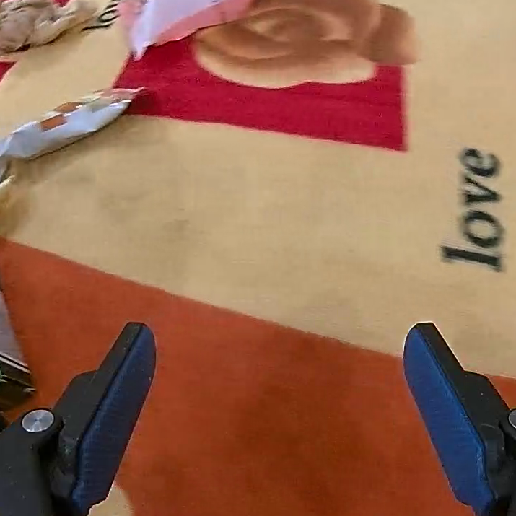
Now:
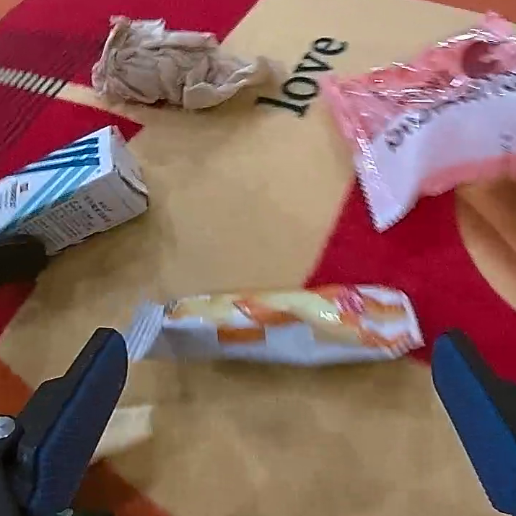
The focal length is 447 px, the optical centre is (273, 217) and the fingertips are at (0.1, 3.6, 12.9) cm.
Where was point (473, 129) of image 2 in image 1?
out of view
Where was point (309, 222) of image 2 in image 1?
[104, 76]
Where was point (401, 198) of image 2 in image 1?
[145, 40]
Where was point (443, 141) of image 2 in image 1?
[169, 3]
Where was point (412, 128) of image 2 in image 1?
[147, 0]
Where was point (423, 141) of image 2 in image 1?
[155, 4]
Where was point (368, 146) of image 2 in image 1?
[133, 24]
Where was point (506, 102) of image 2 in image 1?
out of view
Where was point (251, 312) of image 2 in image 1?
[58, 106]
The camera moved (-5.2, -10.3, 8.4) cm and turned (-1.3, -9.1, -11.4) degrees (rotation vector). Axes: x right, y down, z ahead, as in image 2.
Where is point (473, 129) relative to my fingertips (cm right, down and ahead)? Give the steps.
Match in image 1: out of view, so can't triangulate
Depth by eye ≈ 13.3 cm
Right of the camera ≈ 6.5 cm
Down from the camera ≈ -2.9 cm
From the fingertips = (right, down, depth) - fingertips = (6.5, -2.9, 13.3) - (0.1, 3.6, 12.9) = (6.4, -6.5, 0.4) cm
Would closing now pinch that exact spot? no
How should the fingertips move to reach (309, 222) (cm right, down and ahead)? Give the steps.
Match in image 1: (104, 76)
Lens distortion: too large to triangulate
Depth by eye ≈ 15.8 cm
Right of the camera = (x - centre x) × depth / focal length = (309 - 273) × 15.8 / 447 = 1.3 cm
Down from the camera = (y - centre y) × depth / focal length = (222 - 217) × 15.8 / 447 = 0.2 cm
From the fingertips = (right, down, depth) - fingertips = (1.3, 0.2, 15.8) - (0.1, 3.6, 12.9) = (1.2, -3.4, 2.9) cm
Would closing now pinch that exact spot? no
